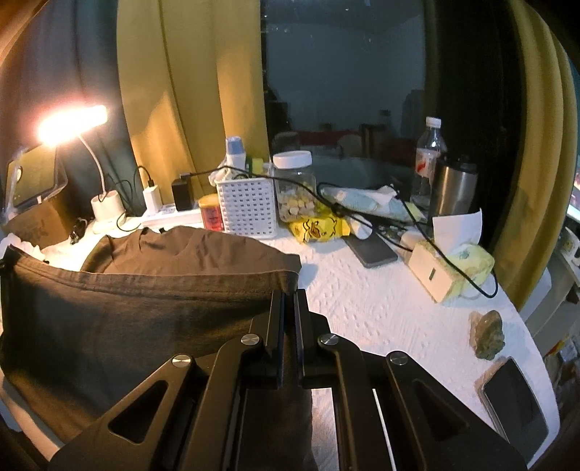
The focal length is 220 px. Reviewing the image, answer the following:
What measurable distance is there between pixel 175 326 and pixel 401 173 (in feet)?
2.398

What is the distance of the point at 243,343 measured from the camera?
7.1 cm

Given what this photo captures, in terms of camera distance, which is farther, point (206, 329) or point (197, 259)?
point (197, 259)

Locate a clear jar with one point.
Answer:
(294, 188)

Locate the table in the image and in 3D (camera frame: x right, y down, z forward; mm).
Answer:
[363, 297], at (95, 78, 265)

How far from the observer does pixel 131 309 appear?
15.0cm

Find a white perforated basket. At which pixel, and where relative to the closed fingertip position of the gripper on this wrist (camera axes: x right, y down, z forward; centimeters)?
(248,208), offset (-6.4, -8.1, 22.7)

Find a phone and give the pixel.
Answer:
[517, 402]

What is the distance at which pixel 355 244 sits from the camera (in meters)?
0.349

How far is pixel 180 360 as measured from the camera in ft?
0.197

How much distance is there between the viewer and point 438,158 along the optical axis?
0.998 feet

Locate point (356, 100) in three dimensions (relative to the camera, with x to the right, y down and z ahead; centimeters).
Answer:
(19.4, -38.5, 52.8)

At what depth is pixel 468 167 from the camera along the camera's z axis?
0.835ft

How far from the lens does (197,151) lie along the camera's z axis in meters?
0.415

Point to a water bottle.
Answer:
(430, 159)

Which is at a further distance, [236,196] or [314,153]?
[314,153]

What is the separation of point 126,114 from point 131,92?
2.01 inches

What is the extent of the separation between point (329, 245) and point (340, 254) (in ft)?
0.095

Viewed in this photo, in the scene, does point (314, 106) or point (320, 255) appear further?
point (314, 106)

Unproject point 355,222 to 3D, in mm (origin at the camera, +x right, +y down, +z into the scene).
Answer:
(108, -22, 346)

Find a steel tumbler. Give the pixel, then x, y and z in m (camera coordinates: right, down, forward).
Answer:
(455, 190), at (0.277, -0.076, 0.287)

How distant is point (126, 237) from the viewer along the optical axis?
38.0 cm

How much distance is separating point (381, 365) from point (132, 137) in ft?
1.786
